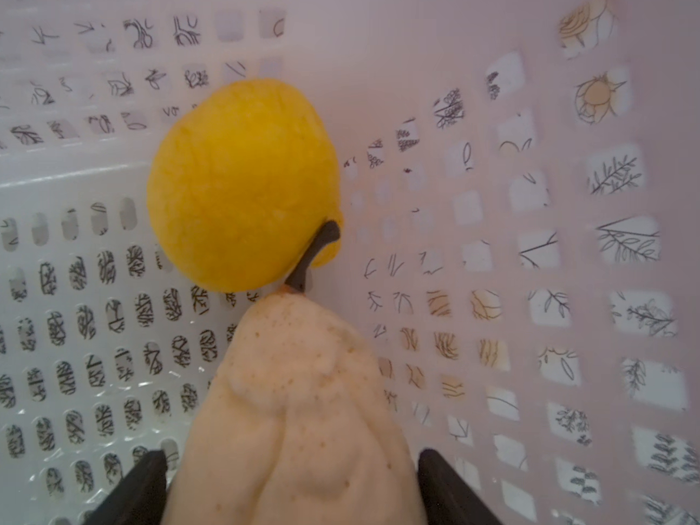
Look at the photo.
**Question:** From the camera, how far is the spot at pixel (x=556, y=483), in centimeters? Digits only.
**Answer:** 8.1

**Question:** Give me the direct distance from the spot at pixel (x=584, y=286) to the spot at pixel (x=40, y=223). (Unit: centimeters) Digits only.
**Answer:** 14.8

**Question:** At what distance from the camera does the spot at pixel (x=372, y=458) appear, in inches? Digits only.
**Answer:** 3.0

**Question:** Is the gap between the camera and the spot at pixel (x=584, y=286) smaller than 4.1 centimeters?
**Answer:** no

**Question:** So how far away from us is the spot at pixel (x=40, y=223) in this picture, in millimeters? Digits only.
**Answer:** 107

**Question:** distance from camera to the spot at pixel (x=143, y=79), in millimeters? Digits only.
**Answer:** 91

